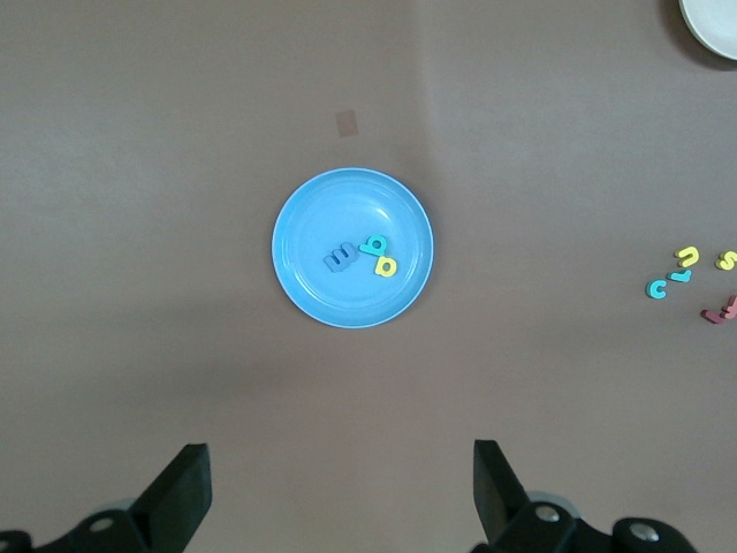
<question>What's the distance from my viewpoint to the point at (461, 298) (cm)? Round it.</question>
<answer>59 cm</answer>
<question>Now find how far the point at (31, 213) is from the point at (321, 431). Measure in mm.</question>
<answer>466 mm</answer>
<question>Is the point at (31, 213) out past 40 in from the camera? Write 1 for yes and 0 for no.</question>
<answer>0</answer>
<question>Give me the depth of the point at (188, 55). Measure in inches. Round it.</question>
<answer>21 in</answer>
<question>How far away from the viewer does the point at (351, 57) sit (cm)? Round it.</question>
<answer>54 cm</answer>
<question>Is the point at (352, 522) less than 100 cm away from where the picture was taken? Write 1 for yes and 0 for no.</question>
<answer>1</answer>
